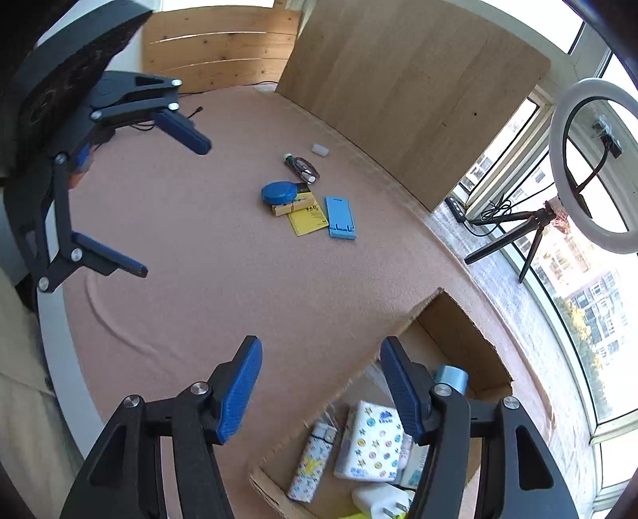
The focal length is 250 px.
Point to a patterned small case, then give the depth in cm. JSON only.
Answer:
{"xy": [313, 459], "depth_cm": 17.5}

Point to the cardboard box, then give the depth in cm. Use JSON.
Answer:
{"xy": [459, 331], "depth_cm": 25.2}

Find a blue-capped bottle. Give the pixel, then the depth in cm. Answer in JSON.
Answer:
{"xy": [451, 375], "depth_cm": 22.9}

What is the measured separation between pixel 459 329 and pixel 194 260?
12.51 inches

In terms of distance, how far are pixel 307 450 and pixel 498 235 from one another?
55.8cm

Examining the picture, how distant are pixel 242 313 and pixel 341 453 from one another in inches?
6.68

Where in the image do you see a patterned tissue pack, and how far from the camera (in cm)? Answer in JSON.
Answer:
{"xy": [371, 443], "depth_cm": 17.8}

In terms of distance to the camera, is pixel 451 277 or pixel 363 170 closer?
pixel 451 277

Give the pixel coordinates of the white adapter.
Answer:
(379, 501)

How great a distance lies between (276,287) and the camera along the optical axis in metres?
0.272

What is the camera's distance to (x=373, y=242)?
13.50 inches

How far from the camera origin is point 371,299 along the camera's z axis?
29.6 cm

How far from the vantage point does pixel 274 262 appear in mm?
287

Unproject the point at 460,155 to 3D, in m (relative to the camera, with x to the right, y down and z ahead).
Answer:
(0.247, -0.215, 0.342)

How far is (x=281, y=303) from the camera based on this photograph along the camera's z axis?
0.264 m

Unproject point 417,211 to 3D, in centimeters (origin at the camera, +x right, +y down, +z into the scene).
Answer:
(17.9, -12.2, 41.6)

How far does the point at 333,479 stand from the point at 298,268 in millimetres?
236

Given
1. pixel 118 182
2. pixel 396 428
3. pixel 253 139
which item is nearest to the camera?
pixel 396 428

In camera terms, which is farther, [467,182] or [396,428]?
[467,182]

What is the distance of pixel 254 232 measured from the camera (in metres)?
0.300

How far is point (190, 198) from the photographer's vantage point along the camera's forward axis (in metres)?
0.302

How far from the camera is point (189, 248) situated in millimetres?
265
